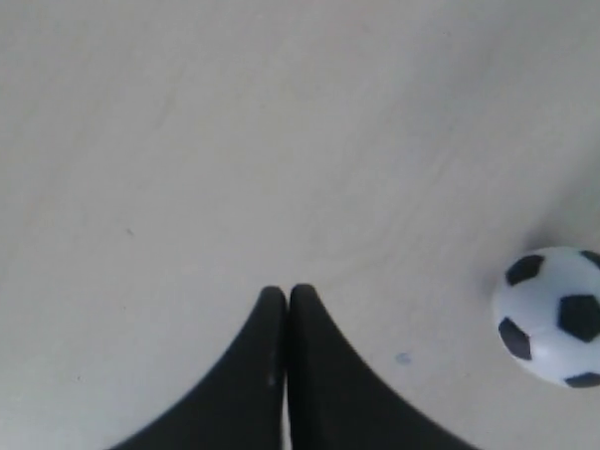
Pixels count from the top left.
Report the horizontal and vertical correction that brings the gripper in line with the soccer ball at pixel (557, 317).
63 mm to the right and 4 mm up.

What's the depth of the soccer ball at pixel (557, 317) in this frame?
116 mm.

